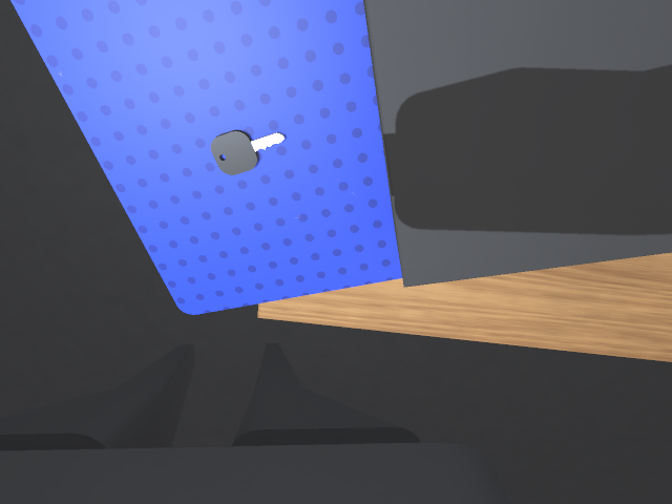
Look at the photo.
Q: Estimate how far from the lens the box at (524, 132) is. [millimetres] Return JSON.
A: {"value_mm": 196}
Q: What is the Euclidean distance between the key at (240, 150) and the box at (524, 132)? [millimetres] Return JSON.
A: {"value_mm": 160}
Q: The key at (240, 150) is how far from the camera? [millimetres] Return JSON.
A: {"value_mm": 269}
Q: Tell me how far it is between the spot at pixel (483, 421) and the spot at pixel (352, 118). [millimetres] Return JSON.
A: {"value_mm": 1602}
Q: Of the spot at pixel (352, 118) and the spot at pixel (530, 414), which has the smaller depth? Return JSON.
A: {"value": "spot at pixel (352, 118)"}
